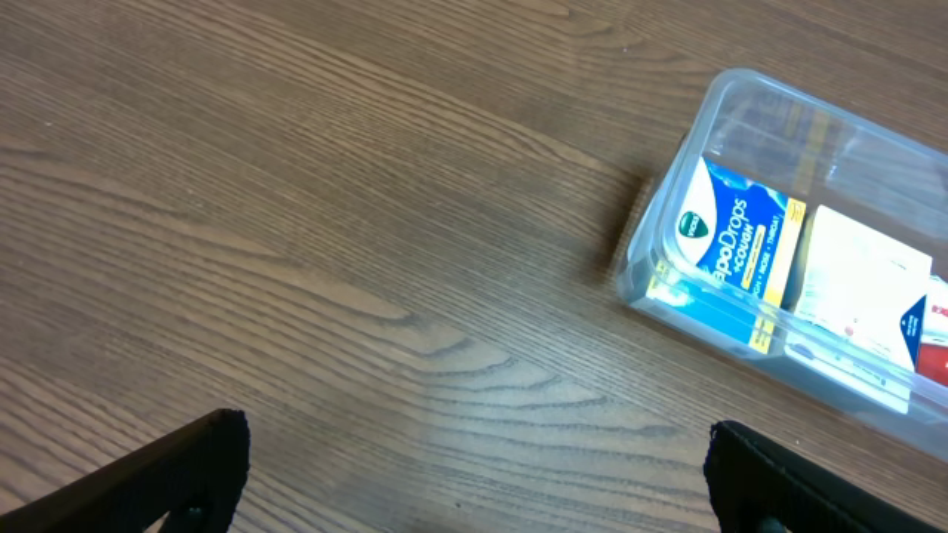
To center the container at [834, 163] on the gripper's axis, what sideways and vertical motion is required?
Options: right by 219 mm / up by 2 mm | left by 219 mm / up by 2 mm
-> right by 219 mm / up by 2 mm
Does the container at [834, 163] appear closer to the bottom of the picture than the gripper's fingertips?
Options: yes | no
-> no
